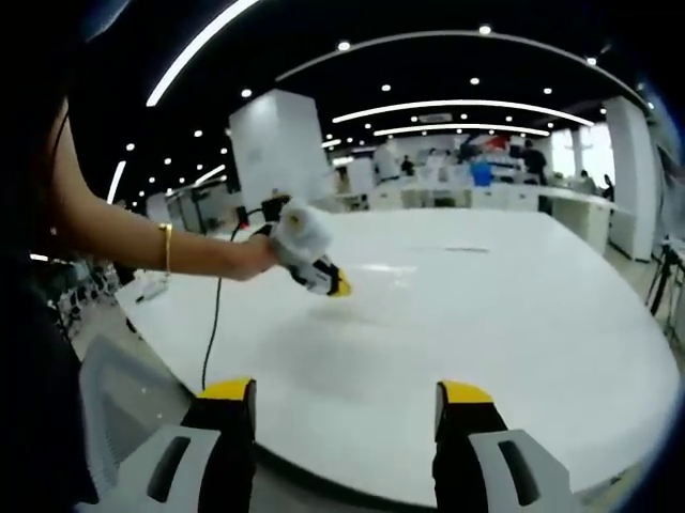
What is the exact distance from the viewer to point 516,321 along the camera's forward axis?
0.278m

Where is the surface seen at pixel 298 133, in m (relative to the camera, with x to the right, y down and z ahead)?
(-0.634, -1.945, 2.642)

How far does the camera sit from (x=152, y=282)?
0.690m

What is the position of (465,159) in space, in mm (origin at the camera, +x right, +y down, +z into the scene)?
(2973, -2814, 4483)

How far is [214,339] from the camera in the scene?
1.234 feet

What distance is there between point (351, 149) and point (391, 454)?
18.044ft

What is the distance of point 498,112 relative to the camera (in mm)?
3561

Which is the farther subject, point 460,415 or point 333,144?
point 333,144

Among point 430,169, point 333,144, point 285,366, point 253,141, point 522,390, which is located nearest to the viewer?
point 522,390

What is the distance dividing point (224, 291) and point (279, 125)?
2.668 metres

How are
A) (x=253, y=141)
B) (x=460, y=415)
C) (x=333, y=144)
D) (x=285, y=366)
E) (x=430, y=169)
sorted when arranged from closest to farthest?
1. (x=460, y=415)
2. (x=285, y=366)
3. (x=430, y=169)
4. (x=253, y=141)
5. (x=333, y=144)

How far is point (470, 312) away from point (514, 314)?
81 millimetres

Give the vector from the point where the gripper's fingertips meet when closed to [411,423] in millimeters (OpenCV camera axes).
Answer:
(58, 99, 61)

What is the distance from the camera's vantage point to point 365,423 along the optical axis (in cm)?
20.0

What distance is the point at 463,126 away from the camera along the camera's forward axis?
4084 mm

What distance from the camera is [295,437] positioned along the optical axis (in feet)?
0.629

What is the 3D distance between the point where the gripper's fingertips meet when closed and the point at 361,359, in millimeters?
174

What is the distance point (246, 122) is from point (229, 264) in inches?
130.09

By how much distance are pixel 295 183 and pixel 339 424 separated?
294.0cm

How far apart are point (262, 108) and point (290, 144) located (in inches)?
27.86

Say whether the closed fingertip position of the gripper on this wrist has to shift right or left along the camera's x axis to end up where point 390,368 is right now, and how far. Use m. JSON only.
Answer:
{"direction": "right", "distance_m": 0.047}

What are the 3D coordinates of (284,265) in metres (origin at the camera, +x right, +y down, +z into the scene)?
(-0.081, -0.011, 0.299)

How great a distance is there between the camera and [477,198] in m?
2.047

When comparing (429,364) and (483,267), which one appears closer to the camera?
(429,364)

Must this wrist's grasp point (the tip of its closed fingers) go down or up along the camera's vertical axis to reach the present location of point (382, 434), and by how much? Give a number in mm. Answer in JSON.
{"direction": "down", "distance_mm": 107}

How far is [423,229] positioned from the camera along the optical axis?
0.794m

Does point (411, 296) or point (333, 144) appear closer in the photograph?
point (411, 296)
